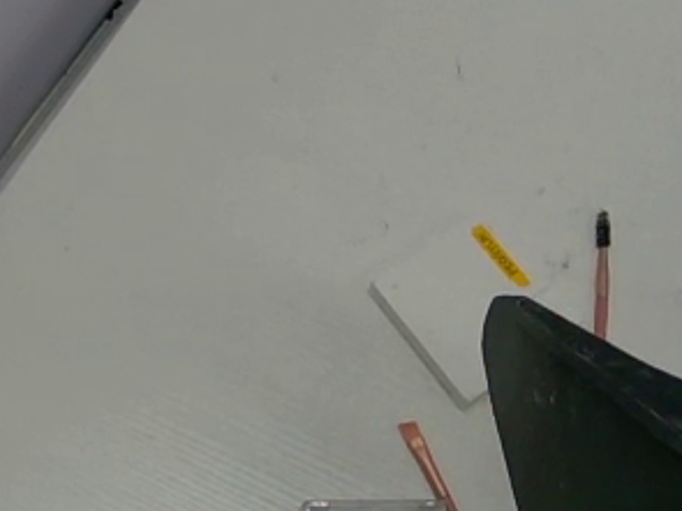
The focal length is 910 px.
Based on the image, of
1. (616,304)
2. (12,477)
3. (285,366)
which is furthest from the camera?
(616,304)

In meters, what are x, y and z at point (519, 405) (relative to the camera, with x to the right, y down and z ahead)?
(0.026, 0.022, 0.136)

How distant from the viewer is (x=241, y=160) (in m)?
0.496

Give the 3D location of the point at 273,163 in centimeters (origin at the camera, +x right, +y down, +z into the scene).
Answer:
(-3.8, -5.1, 49.7)

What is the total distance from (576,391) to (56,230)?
0.398m

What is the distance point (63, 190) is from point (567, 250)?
27.1cm

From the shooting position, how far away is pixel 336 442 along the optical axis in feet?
1.423

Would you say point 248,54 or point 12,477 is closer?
point 12,477

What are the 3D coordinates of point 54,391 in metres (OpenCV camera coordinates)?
(-0.139, 0.066, 0.430)

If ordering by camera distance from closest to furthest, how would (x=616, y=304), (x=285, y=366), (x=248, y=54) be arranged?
(x=285, y=366) → (x=616, y=304) → (x=248, y=54)

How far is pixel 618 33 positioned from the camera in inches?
22.09

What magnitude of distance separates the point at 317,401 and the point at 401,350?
0.049 metres

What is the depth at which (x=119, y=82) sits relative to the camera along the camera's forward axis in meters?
0.512

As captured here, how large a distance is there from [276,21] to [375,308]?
0.633ft

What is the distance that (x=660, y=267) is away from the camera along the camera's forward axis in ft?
1.615

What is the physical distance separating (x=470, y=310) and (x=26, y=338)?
0.726 ft

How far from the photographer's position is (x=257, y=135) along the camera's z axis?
50.5cm

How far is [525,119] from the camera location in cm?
52.6

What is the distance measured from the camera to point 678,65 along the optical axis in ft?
1.817

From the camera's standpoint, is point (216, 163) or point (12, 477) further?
point (216, 163)

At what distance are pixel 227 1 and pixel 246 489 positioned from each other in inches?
11.55

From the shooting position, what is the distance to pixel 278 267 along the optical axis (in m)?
0.470

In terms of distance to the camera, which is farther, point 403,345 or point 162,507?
point 403,345
